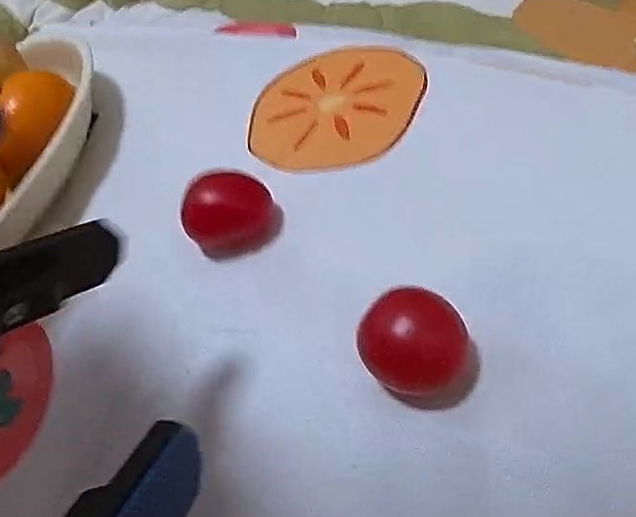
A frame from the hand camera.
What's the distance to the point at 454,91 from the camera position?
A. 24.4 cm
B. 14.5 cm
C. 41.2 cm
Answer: A.
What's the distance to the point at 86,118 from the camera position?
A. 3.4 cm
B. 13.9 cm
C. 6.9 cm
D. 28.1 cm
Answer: D.
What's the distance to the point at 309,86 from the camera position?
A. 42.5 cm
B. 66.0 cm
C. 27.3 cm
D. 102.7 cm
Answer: C.
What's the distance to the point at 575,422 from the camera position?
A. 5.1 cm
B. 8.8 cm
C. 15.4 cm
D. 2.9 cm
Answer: C.
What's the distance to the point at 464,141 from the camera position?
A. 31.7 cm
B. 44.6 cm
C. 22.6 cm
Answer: C.
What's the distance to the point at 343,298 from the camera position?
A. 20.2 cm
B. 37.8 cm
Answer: A.
